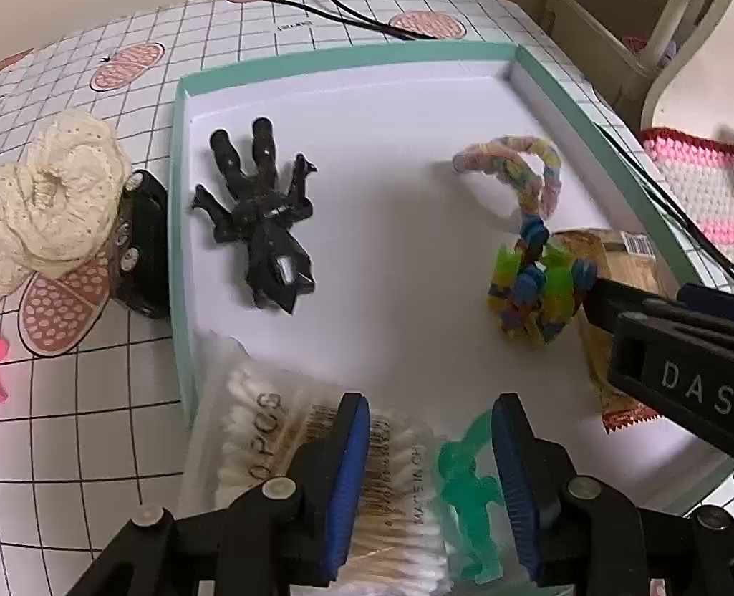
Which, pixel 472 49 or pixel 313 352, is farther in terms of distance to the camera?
pixel 472 49

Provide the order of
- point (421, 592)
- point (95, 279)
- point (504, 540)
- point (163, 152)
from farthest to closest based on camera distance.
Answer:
point (163, 152)
point (95, 279)
point (504, 540)
point (421, 592)

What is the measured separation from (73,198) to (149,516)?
0.19 metres

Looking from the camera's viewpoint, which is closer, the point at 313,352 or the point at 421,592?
the point at 421,592

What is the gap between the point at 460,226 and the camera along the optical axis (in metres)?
0.21

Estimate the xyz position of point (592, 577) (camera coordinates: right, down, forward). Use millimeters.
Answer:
(32, 42, 50)

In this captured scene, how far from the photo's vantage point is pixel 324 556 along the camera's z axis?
2.64 inches

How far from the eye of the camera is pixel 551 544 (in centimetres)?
6.4

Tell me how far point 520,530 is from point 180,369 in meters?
0.12

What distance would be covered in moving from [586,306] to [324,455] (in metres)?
0.12

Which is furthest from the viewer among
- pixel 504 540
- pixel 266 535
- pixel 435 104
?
pixel 435 104

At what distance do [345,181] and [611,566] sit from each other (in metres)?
0.21

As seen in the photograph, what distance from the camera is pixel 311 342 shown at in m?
0.18

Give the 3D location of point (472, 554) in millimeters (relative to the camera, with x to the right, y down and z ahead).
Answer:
(32, 85, 125)

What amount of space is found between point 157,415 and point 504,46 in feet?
1.00

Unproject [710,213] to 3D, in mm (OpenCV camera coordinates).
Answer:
(258, -66, 256)

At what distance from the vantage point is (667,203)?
0.24 m

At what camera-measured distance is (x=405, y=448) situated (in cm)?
13.3

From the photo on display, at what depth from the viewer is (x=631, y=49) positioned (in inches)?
14.97

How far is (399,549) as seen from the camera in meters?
0.12

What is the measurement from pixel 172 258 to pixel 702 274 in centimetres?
28.8

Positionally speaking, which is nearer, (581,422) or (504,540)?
(504,540)

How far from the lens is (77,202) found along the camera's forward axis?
19.0 centimetres
